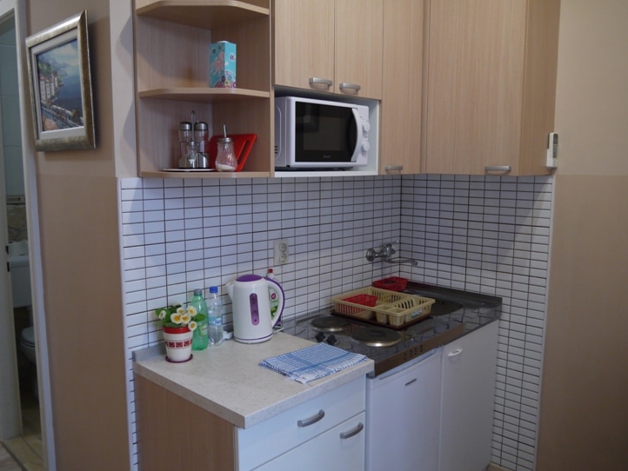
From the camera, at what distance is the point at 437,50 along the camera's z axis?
7.50ft

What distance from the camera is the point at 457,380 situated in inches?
90.5

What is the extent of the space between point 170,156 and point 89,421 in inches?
41.7

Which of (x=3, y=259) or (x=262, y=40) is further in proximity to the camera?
(x=3, y=259)

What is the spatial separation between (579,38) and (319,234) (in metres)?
1.38

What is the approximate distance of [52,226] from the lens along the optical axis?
2062mm

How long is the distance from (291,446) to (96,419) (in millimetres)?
841

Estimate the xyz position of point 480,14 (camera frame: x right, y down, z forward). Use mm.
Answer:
(681, -905, 2139)

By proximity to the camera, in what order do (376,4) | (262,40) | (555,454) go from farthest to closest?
(555,454)
(376,4)
(262,40)

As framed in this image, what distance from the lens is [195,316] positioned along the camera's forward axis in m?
1.84

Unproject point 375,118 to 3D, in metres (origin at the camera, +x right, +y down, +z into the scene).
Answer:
(0.25, -0.48, 2.16)

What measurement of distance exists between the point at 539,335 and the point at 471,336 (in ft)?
1.16

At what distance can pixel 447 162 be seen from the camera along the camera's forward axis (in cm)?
231

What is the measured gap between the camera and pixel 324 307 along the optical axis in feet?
8.14

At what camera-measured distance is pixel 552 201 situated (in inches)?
91.8

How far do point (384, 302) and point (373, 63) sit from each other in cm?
111

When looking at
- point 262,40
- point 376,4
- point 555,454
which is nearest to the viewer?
point 262,40

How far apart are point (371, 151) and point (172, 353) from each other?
1116mm

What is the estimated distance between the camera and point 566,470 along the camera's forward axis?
2411 millimetres

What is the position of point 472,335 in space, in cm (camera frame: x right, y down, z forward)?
(71, 45, 235)

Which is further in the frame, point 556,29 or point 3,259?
point 3,259

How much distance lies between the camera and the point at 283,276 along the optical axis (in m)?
2.26
